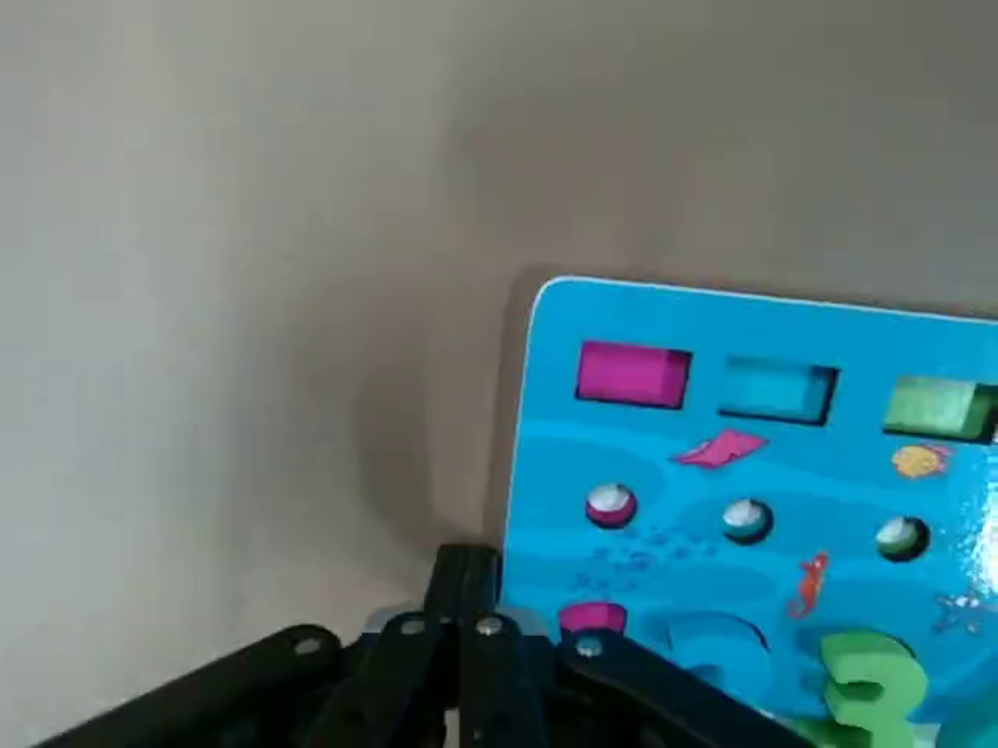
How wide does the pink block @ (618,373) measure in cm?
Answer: 1.3
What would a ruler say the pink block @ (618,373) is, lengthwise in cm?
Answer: 2.3
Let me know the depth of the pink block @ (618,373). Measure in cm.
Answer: 13.5
